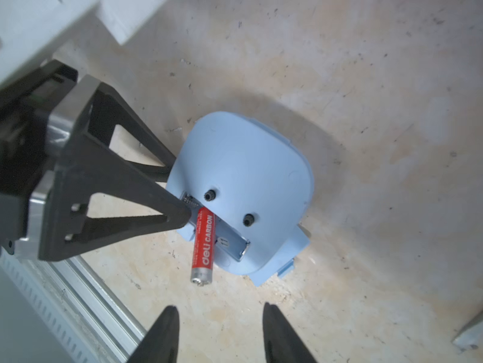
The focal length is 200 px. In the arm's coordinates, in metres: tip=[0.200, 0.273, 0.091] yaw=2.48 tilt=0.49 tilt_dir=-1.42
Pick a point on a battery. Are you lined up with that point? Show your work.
Battery: at (204, 245)
Spot straight below the gripper: (246, 265)
Gap right in the picture ≈ -0.024 m
Gap up in the picture ≈ 0.014 m
Picture right, in the arm's axes = (cos(yaw), sin(yaw)) = (cos(2.48), sin(2.48)) = (-0.789, 0.614)
Picture up, in the arm's axes = (-sin(yaw), cos(yaw)) = (-0.614, -0.789)
Move = gap right × picture right + gap up × picture up = -0.024 × (-0.789, 0.614) + 0.014 × (-0.614, -0.789) = (0.010, -0.026) m
New position = tip + move = (0.200, 0.273) + (0.010, -0.026) = (0.210, 0.247) m
Length of the move = √(0.010² + (-0.026)²) = 0.028 m
Lined up (within 0.02 m)? 0.028 ≥ 0.02, so no
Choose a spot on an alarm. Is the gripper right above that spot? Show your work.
Alarm: at (242, 162)
Spot straight below the gripper: (246, 265)
Gap right in the picture ≈ -0.003 m
Gap up in the picture ≈ 0.062 m
Picture right, in the arm's axes = (cos(yaw), sin(yaw)) = (cos(2.48), sin(2.48)) = (-0.789, 0.614)
Picture up, in the arm's axes = (-sin(yaw), cos(yaw)) = (-0.614, -0.789)
Move = gap right × picture right + gap up × picture up = -0.003 × (-0.789, 0.614) + 0.062 × (-0.614, -0.789) = (-0.036, -0.051) m
New position = tip + move = (0.200, 0.273) + (-0.036, -0.051) = (0.164, 0.222) m
Length of the move = √((-0.036)² + (-0.051)²) = 0.062 m
Lined up (within 0.02 m)? 0.062 ≥ 0.02, so no
